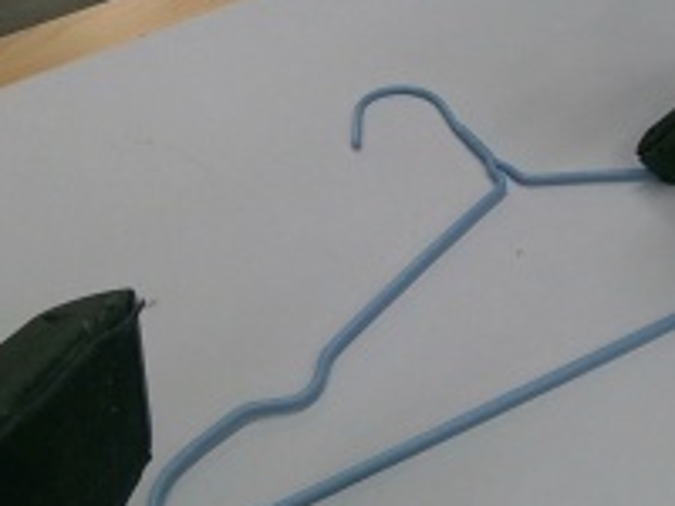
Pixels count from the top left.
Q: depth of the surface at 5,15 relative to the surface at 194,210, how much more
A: 131.8 centimetres
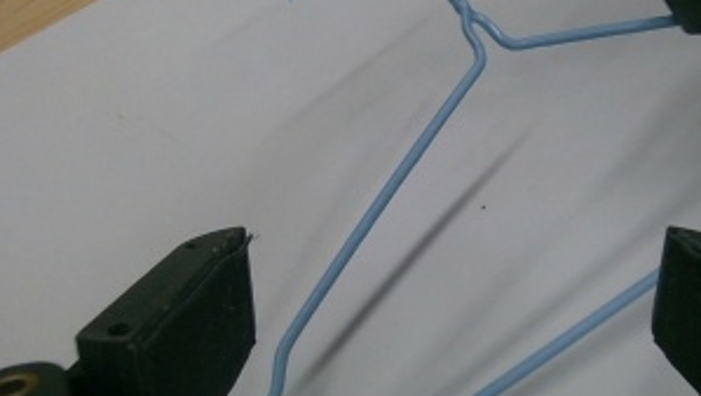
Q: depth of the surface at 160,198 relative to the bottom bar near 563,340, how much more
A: 6.4 centimetres
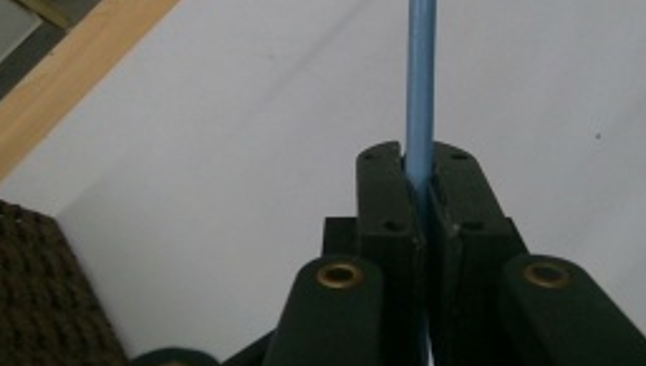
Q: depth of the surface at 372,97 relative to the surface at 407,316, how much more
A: 21.5 centimetres
